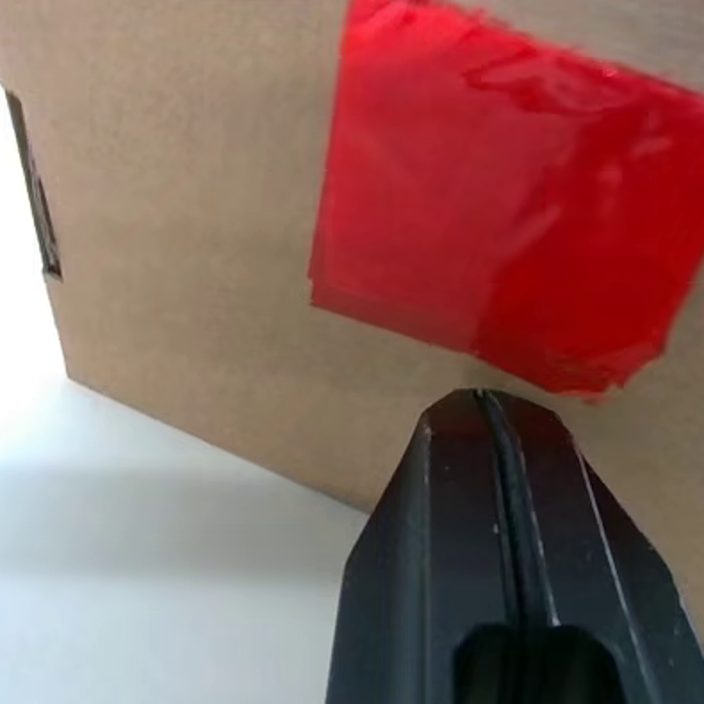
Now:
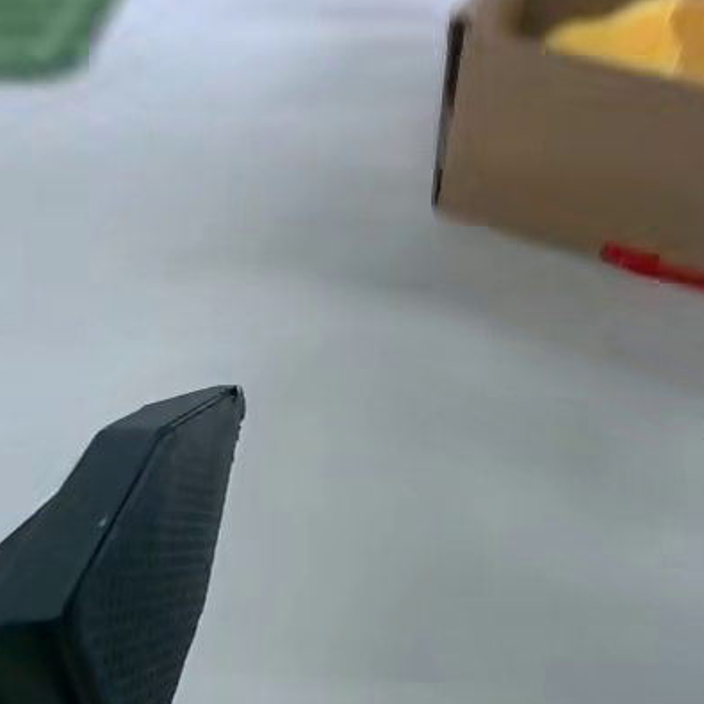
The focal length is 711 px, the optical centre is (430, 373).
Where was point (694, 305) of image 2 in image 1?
out of view
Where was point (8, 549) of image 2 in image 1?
on the gripper
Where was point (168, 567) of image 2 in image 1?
on the gripper
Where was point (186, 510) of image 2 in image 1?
on the gripper
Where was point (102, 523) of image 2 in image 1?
on the gripper
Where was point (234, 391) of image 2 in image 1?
on the gripper
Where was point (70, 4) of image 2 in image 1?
out of view
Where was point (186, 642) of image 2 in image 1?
on the gripper
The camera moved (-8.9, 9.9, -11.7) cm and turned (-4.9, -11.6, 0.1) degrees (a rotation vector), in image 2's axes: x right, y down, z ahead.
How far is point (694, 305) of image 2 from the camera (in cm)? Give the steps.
Same point in image 1: out of view, so can't triangulate
Estimated depth ≈ 20.4 cm
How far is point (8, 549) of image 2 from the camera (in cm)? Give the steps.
Same point in image 1: it moves with the camera, so can't triangulate
Estimated depth ≈ 6.2 cm
